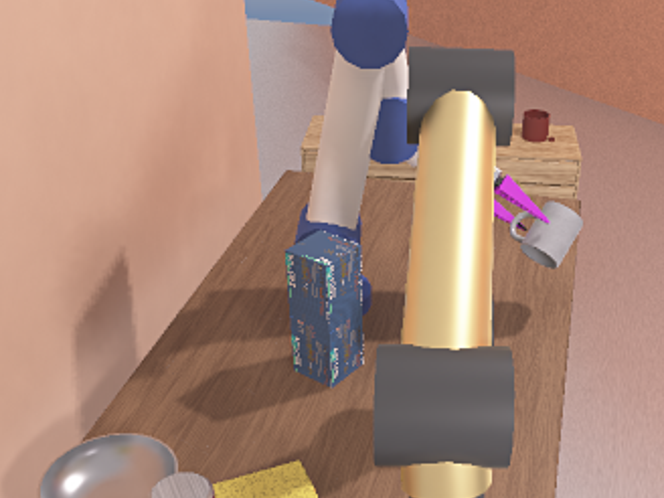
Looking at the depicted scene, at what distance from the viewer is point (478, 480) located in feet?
2.34

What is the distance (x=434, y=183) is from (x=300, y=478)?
1.379ft

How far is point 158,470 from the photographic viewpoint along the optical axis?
1.12 metres

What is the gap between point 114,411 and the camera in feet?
4.08

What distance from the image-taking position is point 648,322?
2662 millimetres

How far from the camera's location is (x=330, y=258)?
1.19 meters

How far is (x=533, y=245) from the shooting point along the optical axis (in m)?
1.32

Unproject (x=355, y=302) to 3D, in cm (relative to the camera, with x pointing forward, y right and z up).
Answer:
(124.7, 3.3, -7.5)

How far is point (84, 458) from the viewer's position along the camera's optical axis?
3.701 feet

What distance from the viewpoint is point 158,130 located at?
1481 mm

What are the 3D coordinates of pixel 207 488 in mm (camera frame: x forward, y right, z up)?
(933, -129, -249)

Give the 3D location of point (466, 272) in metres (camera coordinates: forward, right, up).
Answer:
(0.775, 0.117, -0.020)

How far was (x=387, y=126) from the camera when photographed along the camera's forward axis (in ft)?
4.22
